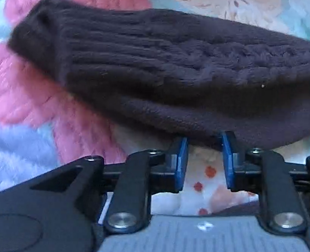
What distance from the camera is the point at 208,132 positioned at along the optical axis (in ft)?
0.553

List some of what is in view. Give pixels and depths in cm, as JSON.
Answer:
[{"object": "dark purple knitted garment", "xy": [185, 70], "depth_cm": 16.6}]

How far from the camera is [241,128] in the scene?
0.183 meters

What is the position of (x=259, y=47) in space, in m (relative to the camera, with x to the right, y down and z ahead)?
(0.077, -0.057, 0.195)

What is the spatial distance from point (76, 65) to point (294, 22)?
312 millimetres

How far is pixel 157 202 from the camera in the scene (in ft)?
0.534

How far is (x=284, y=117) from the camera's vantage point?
0.200 metres

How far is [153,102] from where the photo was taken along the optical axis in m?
0.163

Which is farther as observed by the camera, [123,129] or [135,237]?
[123,129]

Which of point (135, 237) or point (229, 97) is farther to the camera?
point (229, 97)

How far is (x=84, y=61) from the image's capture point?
14.5cm

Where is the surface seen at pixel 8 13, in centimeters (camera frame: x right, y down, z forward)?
(-10.3, -7.0, 16.4)

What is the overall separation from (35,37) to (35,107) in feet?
0.127

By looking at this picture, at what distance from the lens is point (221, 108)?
0.584 ft

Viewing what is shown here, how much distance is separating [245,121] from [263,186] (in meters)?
0.111

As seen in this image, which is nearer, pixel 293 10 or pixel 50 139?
pixel 50 139

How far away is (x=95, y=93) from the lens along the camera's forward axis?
0.495 feet

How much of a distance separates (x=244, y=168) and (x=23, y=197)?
0.077 meters
